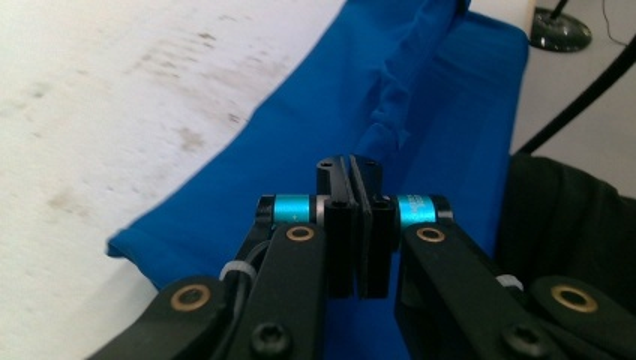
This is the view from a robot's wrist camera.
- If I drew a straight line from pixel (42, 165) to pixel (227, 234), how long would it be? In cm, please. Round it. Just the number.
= 12
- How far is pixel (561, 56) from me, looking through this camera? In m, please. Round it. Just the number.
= 1.22
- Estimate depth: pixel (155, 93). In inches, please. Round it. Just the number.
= 9
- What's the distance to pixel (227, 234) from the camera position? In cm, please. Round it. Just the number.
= 16
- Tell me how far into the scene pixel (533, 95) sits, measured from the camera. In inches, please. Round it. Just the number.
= 43
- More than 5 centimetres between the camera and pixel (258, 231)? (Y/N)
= Y
